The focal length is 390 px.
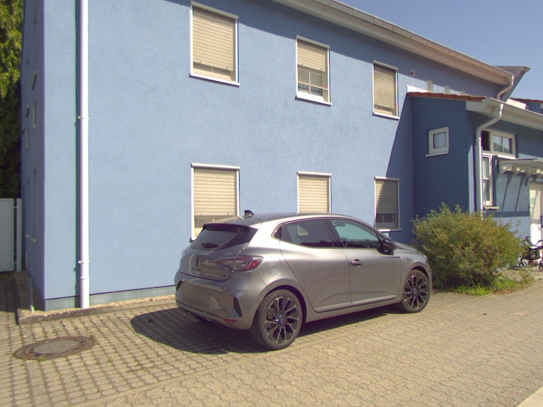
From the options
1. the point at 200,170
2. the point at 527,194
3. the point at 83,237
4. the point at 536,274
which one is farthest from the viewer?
the point at 527,194

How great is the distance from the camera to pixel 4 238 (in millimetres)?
9874

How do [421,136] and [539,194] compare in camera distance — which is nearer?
[421,136]

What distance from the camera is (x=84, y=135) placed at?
5780 millimetres

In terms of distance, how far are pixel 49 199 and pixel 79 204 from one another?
0.40 m

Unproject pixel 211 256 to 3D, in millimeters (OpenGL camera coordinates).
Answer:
(-664, -562, -4312)

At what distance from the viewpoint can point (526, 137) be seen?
35.5ft

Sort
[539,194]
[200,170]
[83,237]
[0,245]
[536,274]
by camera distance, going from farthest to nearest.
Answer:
[539,194] > [0,245] > [536,274] > [200,170] > [83,237]

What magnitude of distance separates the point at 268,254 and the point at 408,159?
7276mm

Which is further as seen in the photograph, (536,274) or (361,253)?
(536,274)

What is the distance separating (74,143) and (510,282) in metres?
8.03

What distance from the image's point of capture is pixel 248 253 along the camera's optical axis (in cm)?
410

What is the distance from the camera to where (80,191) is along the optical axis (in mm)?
5817

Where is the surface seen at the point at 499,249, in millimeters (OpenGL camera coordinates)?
(4218, -820, -7325)

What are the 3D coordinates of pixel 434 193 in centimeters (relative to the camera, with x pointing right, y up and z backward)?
(409, 25, -995)

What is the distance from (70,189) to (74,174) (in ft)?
0.73

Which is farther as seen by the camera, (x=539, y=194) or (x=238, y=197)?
(x=539, y=194)

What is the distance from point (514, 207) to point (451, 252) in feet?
12.9

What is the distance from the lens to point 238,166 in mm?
7363

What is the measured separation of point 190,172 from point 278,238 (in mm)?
3015

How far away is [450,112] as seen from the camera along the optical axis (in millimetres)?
9753

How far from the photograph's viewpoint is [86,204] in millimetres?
5766

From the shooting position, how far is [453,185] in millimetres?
9531
